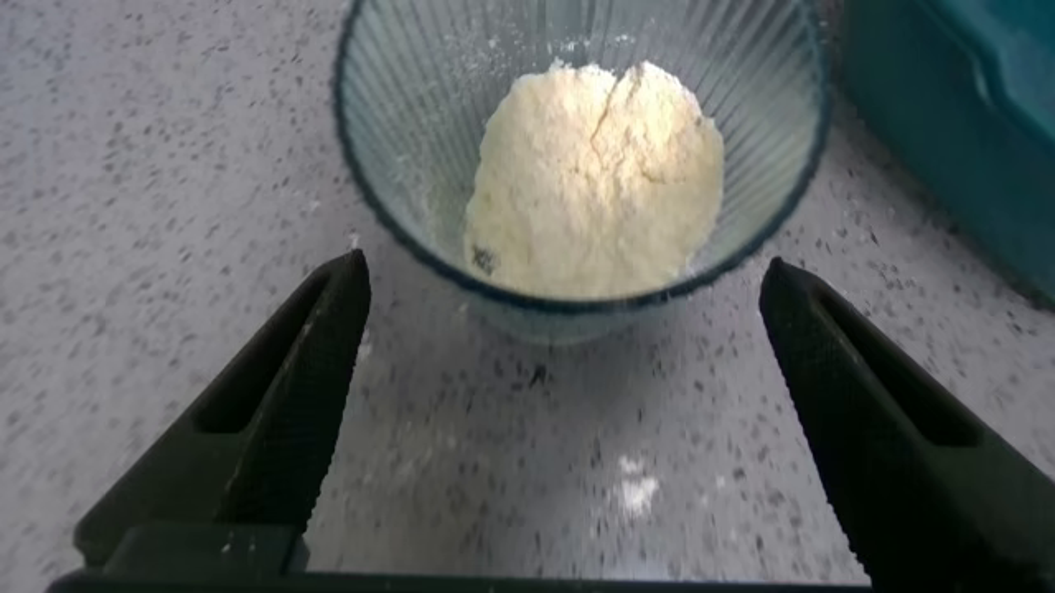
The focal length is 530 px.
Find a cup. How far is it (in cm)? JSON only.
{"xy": [396, 114], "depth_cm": 10.8}
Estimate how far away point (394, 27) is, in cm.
10.2
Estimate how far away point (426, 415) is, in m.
0.184
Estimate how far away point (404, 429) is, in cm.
18.4
